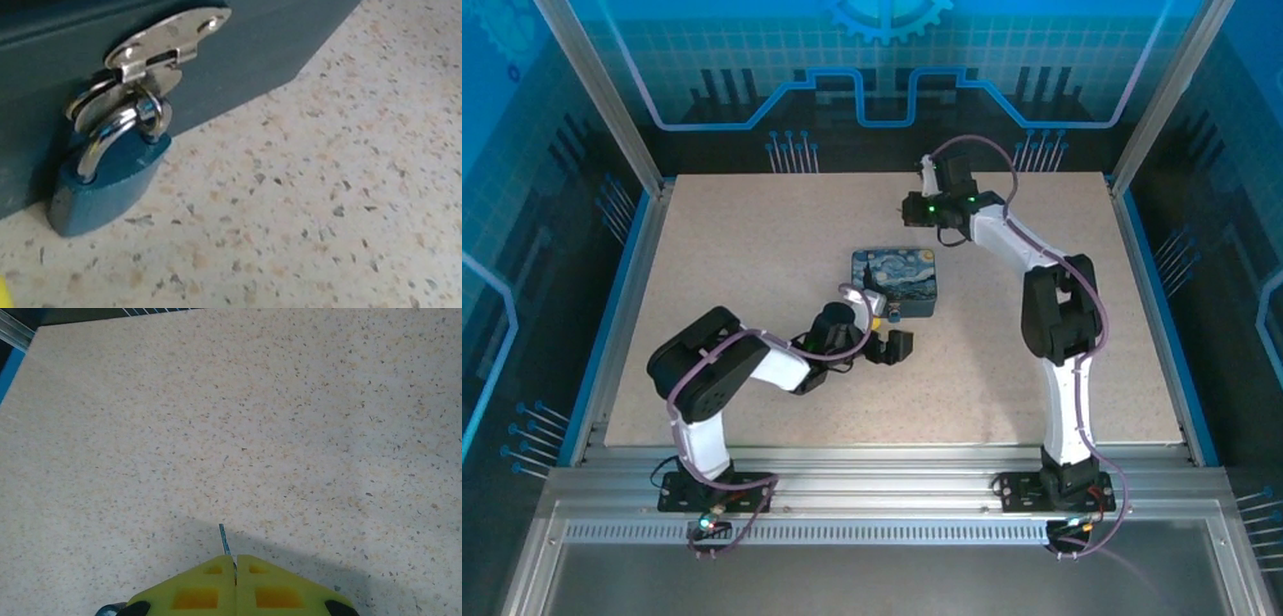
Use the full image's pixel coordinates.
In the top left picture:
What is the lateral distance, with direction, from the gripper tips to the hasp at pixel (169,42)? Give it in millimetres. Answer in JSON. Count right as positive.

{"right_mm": -17}

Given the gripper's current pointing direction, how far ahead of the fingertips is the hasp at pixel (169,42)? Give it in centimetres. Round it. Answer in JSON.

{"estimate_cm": 1}

